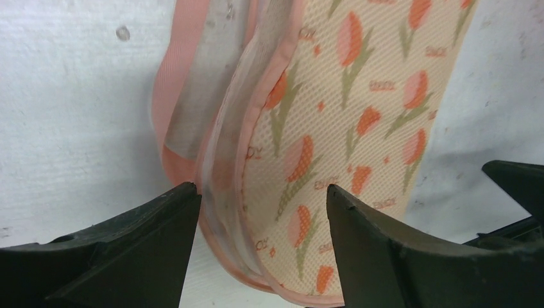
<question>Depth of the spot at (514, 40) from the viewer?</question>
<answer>roughly 276 millimetres</answer>
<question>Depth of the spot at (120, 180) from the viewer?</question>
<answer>roughly 165 millimetres</answer>
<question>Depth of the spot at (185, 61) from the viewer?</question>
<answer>roughly 162 millimetres</answer>
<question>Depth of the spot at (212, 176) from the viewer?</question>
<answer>roughly 151 millimetres</answer>
